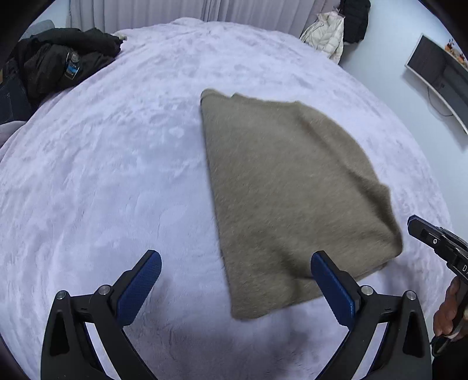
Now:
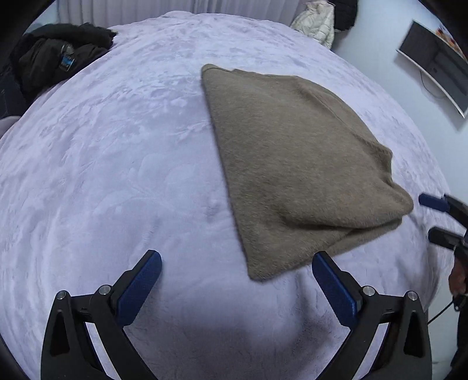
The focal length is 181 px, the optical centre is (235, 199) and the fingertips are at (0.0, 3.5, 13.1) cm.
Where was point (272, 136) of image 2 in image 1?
[265, 181]
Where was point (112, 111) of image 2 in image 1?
[112, 136]
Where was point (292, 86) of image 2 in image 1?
[292, 115]
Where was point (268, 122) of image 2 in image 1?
[261, 165]
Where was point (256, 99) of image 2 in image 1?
[251, 136]
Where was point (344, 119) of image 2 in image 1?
[342, 155]
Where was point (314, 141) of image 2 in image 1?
[308, 185]
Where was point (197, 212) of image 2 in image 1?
[186, 255]
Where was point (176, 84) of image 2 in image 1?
[175, 109]
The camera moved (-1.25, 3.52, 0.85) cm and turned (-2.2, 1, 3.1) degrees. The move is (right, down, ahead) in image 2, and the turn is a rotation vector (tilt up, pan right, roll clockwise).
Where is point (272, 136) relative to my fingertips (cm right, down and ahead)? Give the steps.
Match in image 1: (265, 181)
Lens distortion: too large to triangulate
Estimated depth ~ 14.7 cm
Right of the camera ~ 3.2 cm
Down from the camera ~ -5.5 cm
From the fingertips = (right, down, depth) - fingertips = (3.2, -5.5, 14.7) - (0.0, 3.5, 13.1) = (3.2, -9.0, 1.6) cm
Is that point where the fingertips would close? no
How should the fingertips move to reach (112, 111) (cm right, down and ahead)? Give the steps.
Match in image 1: (112, 136)
Lens distortion: too large to triangulate
Estimated depth ~ 19.0 cm
Right of the camera ~ -17.4 cm
Down from the camera ~ -12.5 cm
From the fingertips = (right, down, depth) - fingertips = (-17.4, -12.5, 19.0) - (0.0, 3.5, 13.1) = (-17.4, -16.0, 5.9) cm
Is that point where the fingertips would close? no
